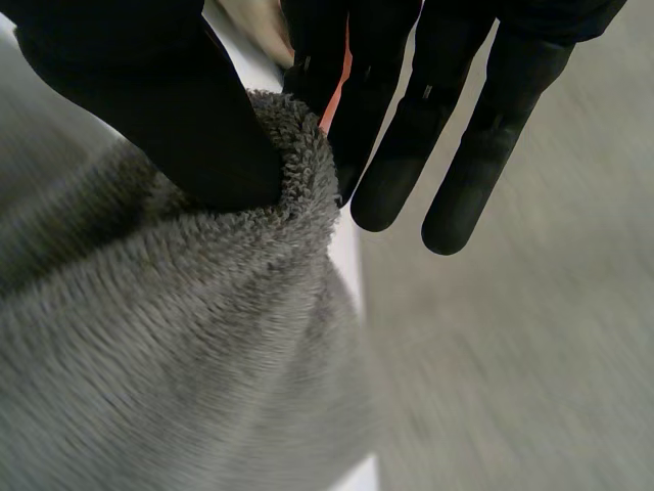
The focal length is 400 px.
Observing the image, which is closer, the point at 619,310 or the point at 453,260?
the point at 619,310

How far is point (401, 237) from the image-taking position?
708 millimetres

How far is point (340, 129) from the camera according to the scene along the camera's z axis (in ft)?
0.44

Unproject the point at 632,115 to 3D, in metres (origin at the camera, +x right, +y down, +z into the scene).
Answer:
(0.479, -0.197, 0.619)

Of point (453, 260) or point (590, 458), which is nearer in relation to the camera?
point (590, 458)

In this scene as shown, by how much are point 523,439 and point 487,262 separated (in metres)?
0.25

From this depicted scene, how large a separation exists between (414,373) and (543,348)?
0.18 m

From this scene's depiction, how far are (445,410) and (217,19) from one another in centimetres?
57.2

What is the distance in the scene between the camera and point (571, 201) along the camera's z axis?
609mm

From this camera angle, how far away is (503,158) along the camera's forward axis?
0.396 feet

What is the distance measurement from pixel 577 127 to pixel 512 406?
45.0cm

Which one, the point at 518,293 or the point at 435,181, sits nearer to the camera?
the point at 518,293

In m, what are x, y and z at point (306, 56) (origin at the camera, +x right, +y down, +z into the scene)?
(-0.006, -0.059, 0.128)

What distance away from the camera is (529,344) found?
563mm

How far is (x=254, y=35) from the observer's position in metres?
0.42

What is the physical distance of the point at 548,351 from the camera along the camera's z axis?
1.806 feet

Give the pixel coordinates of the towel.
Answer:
(154, 358)

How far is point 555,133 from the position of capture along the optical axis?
2.160 ft
